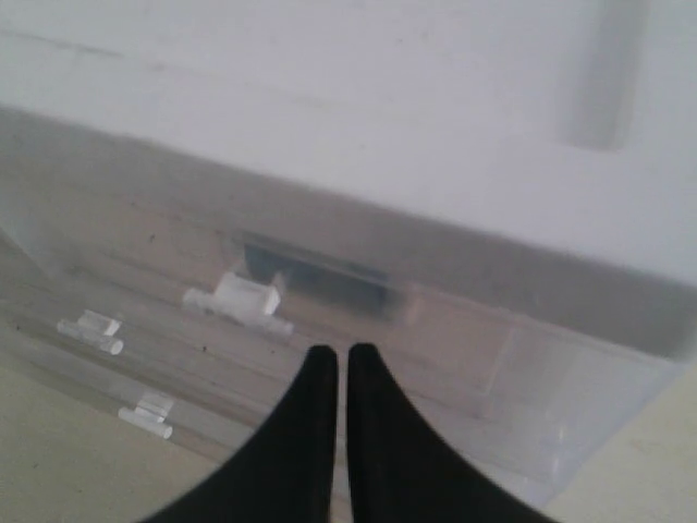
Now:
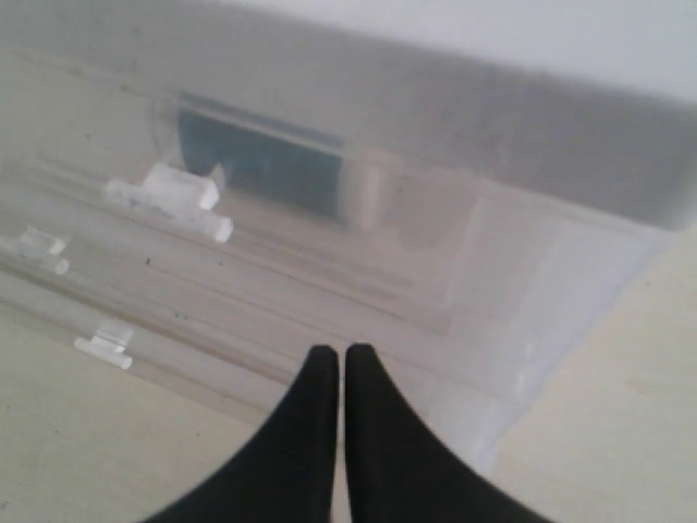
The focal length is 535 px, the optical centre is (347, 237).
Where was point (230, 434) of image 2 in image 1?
hidden
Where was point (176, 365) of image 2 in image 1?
[214, 434]
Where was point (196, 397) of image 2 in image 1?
hidden
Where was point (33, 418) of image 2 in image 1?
[80, 488]
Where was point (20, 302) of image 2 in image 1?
[69, 374]
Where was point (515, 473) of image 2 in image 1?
out of view
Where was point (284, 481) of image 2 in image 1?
on the gripper
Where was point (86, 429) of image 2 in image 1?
[130, 499]
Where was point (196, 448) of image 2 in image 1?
hidden
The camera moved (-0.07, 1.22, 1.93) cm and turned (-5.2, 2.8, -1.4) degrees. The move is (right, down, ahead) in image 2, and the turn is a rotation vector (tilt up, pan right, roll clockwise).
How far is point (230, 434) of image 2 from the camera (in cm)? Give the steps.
In image 1: hidden, so can't triangulate
Depth by eye ≈ 26.3 cm
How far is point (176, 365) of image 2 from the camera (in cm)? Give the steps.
In image 1: (214, 434)
Lens distortion: small
Corrected for the turn = (214, 434) rotated by (5.2, -2.8, 1.4) degrees = (186, 379)
Disparity in y = 379 − 365 = 14 px
Pixels from centre = 379 − 237 = 142 px
Depth = (focal length × move down − pixels from centre × move ahead) / disparity = (535 × 1.22 − 142 × 1.93) / 14 = (652.7 − 274.06) / 14 = 378.64 / 14 = 27.0 cm
